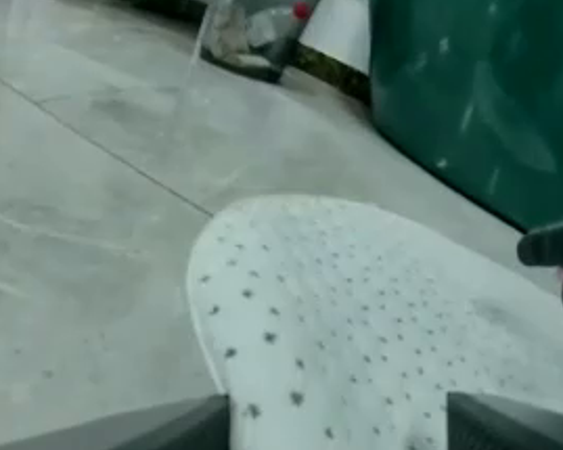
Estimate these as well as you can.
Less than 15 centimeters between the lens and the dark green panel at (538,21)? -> no
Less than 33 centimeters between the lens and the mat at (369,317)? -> yes
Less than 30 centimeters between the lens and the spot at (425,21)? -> no
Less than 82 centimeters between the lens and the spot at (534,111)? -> yes
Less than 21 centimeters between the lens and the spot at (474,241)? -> no
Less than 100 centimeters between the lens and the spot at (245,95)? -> yes
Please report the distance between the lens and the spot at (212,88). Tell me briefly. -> Close to 45.4 centimeters.
